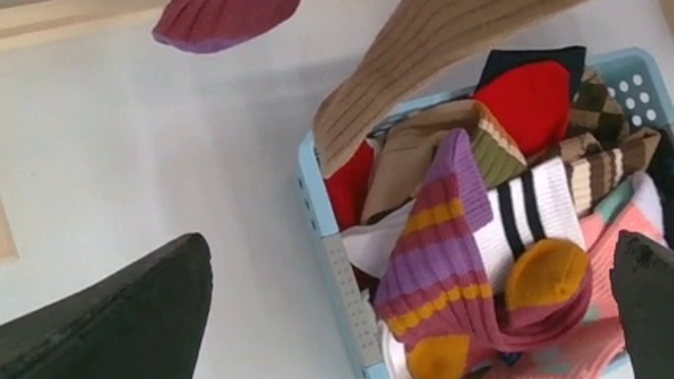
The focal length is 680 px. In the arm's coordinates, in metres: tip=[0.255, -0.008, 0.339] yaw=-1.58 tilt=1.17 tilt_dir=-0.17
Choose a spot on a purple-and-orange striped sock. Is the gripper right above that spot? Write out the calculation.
Purple-and-orange striped sock: at (439, 256)
Where the gripper would land: (232, 308)
Gap right in the image ≈ 0.098 m
Gap up in the image ≈ 0.026 m
Image right, in the arm's axes = (cos(yaw), sin(yaw)) = (cos(-1.58), sin(-1.58)) = (-0.009, -1.000)
Image up, in the arm's axes = (-sin(yaw), cos(yaw)) = (1.000, -0.009)
Move = gap right * image right + gap up * image up = 0.098 * (-0.009, -1.000) + 0.026 * (1.000, -0.009) = (0.025, -0.098) m
Goal = tip + move = (0.255, -0.008) + (0.025, -0.098) = (0.280, -0.106) m
Distance to move = sqrt(0.025^2 + (-0.098)^2) = 0.101 m
Lined up (within 0.02 m)? 0.101 >= 0.02, so no
